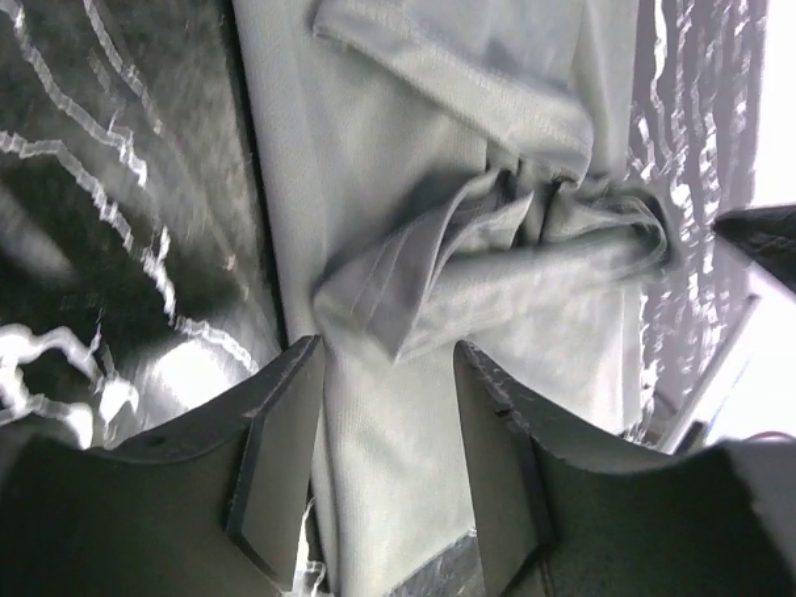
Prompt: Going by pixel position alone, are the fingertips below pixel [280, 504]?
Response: No.

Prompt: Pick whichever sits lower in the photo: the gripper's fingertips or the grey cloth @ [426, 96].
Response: In the photo, the gripper's fingertips appear lower than the grey cloth @ [426, 96].

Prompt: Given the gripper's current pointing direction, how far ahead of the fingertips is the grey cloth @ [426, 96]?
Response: Approximately 0.098 m.

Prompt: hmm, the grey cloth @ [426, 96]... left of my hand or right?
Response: I'd say right.

